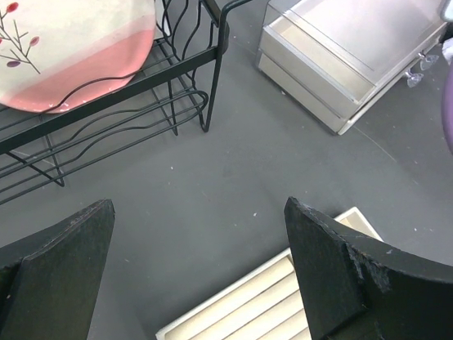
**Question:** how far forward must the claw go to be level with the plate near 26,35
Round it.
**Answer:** 22 cm

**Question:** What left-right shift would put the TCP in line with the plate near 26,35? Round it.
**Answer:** 17 cm left

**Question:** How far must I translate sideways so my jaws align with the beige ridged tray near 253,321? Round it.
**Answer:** 5 cm right

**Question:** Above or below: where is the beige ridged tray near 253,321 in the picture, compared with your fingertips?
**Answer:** below

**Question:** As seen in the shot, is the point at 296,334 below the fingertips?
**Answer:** yes

